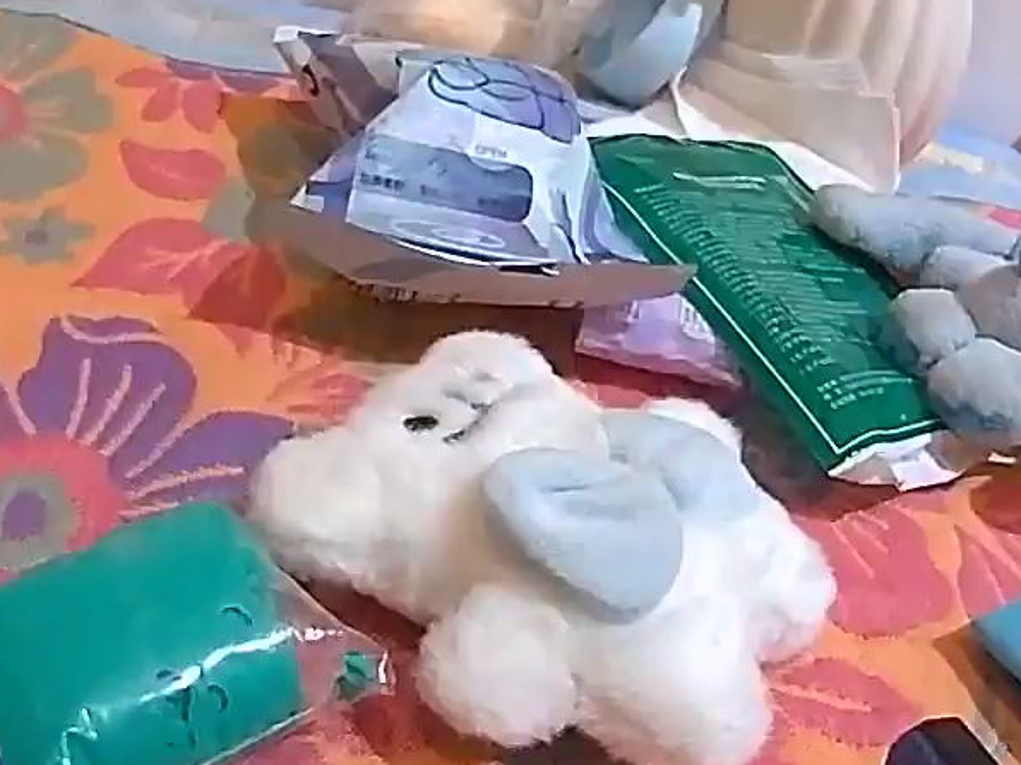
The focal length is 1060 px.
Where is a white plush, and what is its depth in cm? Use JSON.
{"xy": [394, 502], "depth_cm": 16.6}
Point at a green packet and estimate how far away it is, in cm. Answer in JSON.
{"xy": [794, 302], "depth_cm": 24.7}
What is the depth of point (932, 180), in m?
0.39
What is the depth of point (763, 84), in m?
0.34
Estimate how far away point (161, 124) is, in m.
0.30
